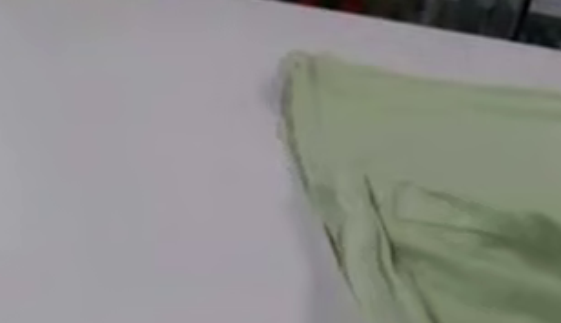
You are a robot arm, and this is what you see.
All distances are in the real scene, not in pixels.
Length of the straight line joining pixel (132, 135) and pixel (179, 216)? Approximately 7.5 cm
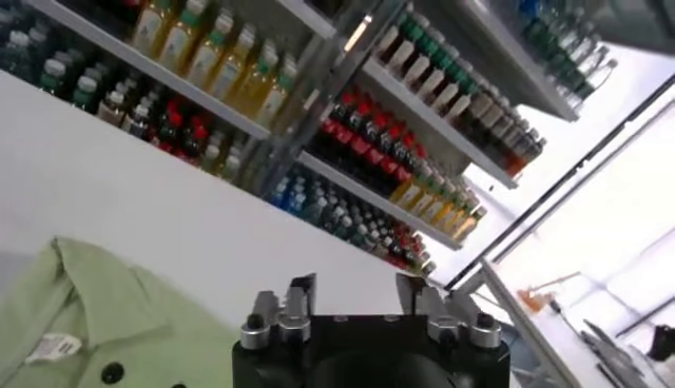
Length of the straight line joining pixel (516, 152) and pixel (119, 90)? Approximately 140.7 cm
